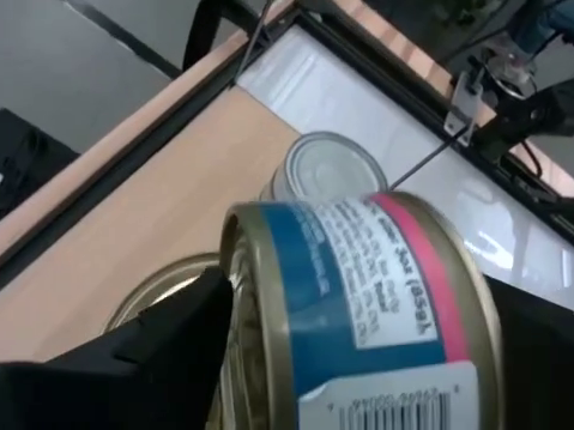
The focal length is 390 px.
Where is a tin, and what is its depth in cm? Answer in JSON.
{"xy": [363, 347], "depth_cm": 7.0}
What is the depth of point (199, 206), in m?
0.33
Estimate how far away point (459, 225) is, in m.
0.55
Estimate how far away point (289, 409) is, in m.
0.07
